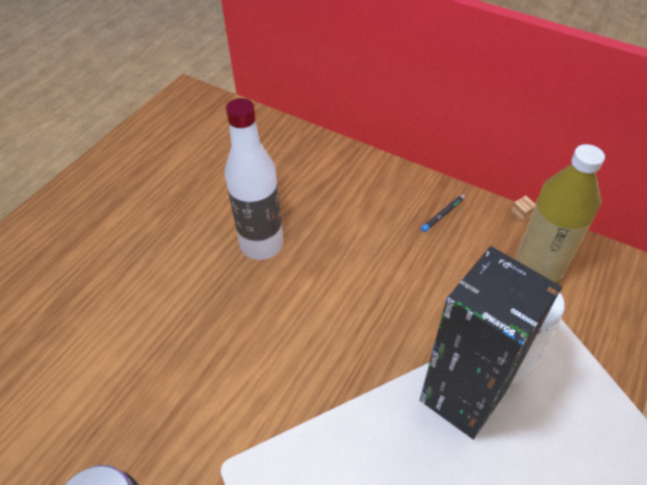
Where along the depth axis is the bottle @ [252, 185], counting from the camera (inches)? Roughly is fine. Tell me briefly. 27 in from the camera.
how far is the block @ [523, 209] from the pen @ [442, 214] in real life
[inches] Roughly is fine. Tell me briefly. roughly 4 in
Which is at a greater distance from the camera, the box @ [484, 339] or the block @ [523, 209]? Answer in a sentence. The farther one is the block.
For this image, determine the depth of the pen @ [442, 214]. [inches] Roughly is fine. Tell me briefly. 32 in.
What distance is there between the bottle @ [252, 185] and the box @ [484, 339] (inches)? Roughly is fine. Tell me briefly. roughly 13 in
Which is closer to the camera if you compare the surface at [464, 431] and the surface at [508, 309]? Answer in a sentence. The surface at [508, 309] is the nearer one.
